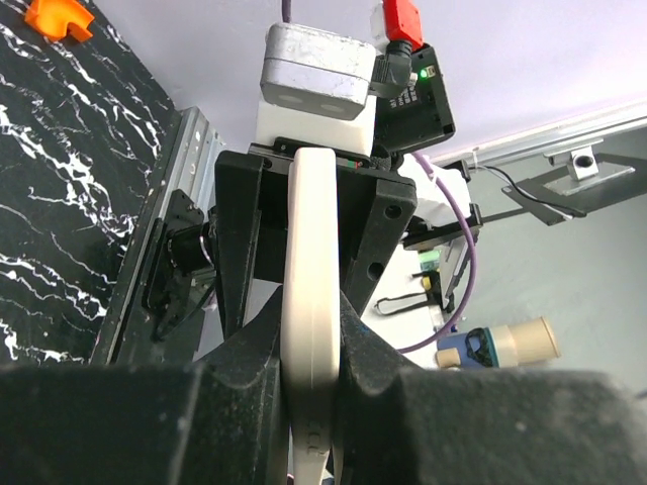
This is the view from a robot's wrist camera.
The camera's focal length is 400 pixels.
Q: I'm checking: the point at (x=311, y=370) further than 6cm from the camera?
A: yes
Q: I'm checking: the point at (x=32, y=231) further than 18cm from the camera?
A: yes
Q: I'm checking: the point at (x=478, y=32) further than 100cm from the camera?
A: no
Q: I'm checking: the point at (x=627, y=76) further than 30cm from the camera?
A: yes
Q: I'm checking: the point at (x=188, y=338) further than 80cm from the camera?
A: no
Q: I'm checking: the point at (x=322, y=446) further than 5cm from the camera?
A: yes
